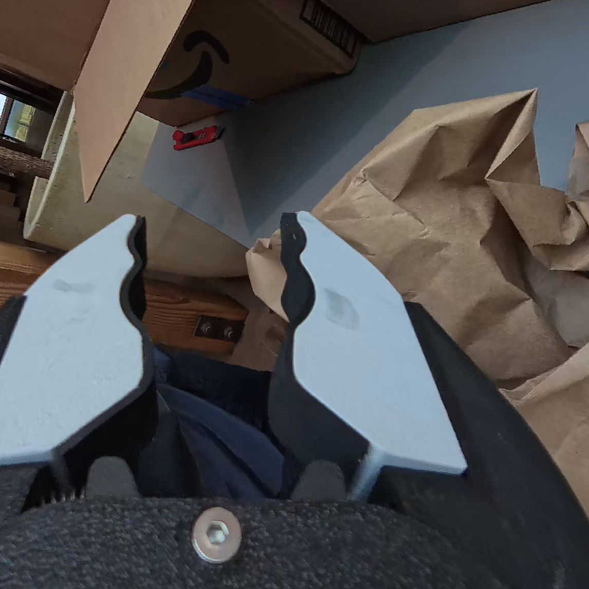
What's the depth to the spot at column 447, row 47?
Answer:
0.344 m.
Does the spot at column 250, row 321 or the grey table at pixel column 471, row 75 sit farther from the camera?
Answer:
The spot at column 250, row 321.
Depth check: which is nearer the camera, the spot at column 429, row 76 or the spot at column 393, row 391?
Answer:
The spot at column 393, row 391.
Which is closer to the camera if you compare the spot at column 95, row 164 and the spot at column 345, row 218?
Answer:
The spot at column 345, row 218.
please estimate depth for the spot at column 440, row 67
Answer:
0.346 m.
